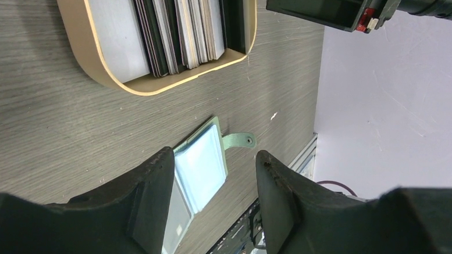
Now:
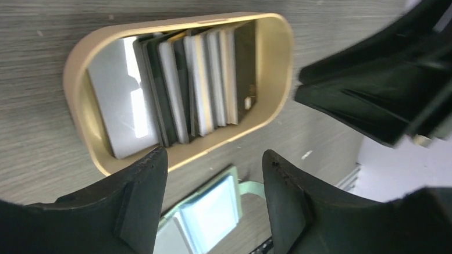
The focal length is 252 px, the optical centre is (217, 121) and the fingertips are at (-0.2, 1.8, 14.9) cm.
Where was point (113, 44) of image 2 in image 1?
out of view
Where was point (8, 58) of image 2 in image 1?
out of view
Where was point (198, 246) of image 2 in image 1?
[193, 203]
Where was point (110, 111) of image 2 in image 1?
[104, 31]
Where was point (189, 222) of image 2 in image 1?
[183, 174]
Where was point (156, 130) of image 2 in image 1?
[148, 58]
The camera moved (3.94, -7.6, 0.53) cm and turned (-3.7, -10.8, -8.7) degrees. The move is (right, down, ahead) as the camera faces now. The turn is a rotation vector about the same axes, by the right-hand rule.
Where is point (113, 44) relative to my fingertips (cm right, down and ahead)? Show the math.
Match in image 1: out of view, so can't triangulate
Estimated depth ≈ 15.8 cm
Right of the camera = (x - centre x) · depth / focal length = (113 - 217) · 15.8 / 252 = -6.5 cm
Down from the camera = (y - centre y) · depth / focal length = (44 - 121) · 15.8 / 252 = -4.8 cm
Offset = (right, down, depth) - fingertips = (-6.5, -4.8, 15.8) - (-0.2, 1.8, 14.9) = (-6.3, -6.6, 0.9) cm
If I closed now, would that point be between the fingertips? no
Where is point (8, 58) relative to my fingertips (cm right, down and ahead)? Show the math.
Match in image 1: out of view, so can't triangulate
Estimated depth ≈ 13.9 cm
Right of the camera ≈ -11.7 cm
Down from the camera ≈ -3.6 cm
Offset = (right, down, depth) - fingertips = (-11.7, -3.6, 13.9) - (-0.2, 1.8, 14.9) = (-11.5, -5.4, -1.0) cm
If I closed now, would that point be between the fingertips? no
